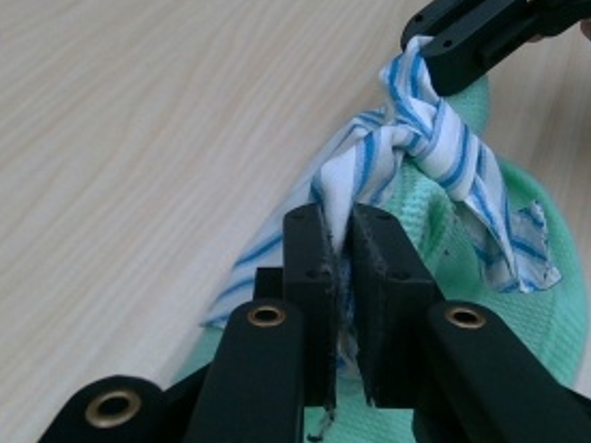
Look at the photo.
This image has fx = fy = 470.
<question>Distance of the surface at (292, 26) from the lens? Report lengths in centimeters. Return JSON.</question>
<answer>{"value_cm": 32.1}</answer>
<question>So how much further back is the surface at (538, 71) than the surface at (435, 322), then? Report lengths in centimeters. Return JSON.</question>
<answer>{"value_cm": 22.7}</answer>
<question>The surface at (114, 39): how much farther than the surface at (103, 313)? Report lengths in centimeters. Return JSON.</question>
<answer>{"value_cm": 11.7}</answer>
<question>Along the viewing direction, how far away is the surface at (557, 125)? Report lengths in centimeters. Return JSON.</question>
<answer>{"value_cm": 26.6}</answer>
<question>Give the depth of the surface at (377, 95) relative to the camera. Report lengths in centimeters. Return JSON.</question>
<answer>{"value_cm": 27.9}</answer>
